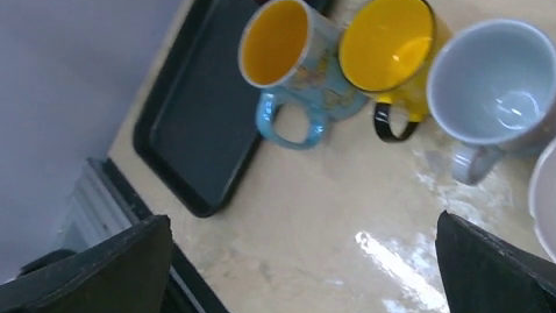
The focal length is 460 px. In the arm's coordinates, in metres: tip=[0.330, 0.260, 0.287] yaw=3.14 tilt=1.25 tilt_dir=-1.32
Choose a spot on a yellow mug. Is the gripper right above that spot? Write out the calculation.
Yellow mug: pixel (392, 40)
Spot straight below the gripper: (512, 267)
Gap right in the image ~ -0.070 m
Gap up in the image ~ 0.208 m
Image right, in the arm's axes = (cos(yaw), sin(yaw)) = (cos(3.14), sin(3.14)) = (-1.000, 0.002)
Image up, in the arm's axes = (-sin(yaw), cos(yaw)) = (-0.002, -1.000)
Move = gap right * image right + gap up * image up = -0.070 * (-1.000, 0.002) + 0.208 * (-0.002, -1.000) = (0.070, -0.208) m
Target = tip + move = (0.330, 0.260) + (0.070, -0.208) = (0.400, 0.052) m
Length of the move = sqrt(0.070**2 + (-0.208)**2) = 0.219 m
Lined up (within 0.02 m)? 0.219 >= 0.02, so no
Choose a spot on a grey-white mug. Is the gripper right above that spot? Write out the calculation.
Grey-white mug: pixel (496, 95)
Spot straight below the gripper: (512, 267)
Gap right in the image ~ 0.012 m (measured parallel to the ground, though from here the point appears left of the landing spot)
Gap up in the image ~ 0.130 m
Image right, in the arm's axes = (cos(yaw), sin(yaw)) = (cos(3.14), sin(3.14)) = (-1.000, 0.002)
Image up, in the arm's axes = (-sin(yaw), cos(yaw)) = (-0.002, -1.000)
Move = gap right * image right + gap up * image up = 0.012 * (-1.000, 0.002) + 0.130 * (-0.002, -1.000) = (-0.012, -0.130) m
Target = tip + move = (0.330, 0.260) + (-0.012, -0.130) = (0.318, 0.130) m
Length of the move = sqrt((-0.012)**2 + (-0.130)**2) = 0.131 m
Lined up (within 0.02 m)? 0.131 >= 0.02, so no
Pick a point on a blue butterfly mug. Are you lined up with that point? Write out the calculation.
Blue butterfly mug: pixel (272, 61)
Spot straight below the gripper: (512, 267)
Gap right in the image ~ -0.173 m
Gap up in the image ~ 0.198 m
Image right, in the arm's axes = (cos(yaw), sin(yaw)) = (cos(3.14), sin(3.14)) = (-1.000, 0.002)
Image up, in the arm's axes = (-sin(yaw), cos(yaw)) = (-0.002, -1.000)
Move = gap right * image right + gap up * image up = -0.173 * (-1.000, 0.002) + 0.198 * (-0.002, -1.000) = (0.173, -0.198) m
Target = tip + move = (0.330, 0.260) + (0.173, -0.198) = (0.503, 0.062) m
Length of the move = sqrt(0.173**2 + (-0.198)**2) = 0.263 m
Lined up (within 0.02 m)? 0.263 >= 0.02, so no
